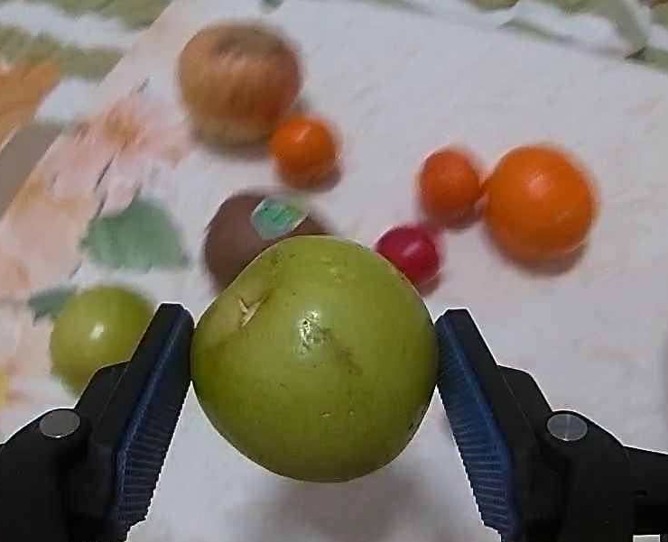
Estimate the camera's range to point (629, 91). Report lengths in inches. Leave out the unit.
13
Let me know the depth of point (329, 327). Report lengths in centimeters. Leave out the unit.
10
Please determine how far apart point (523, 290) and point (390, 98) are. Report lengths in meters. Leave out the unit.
0.15
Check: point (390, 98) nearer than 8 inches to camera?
no
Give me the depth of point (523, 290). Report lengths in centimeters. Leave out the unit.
27
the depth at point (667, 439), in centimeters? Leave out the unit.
22
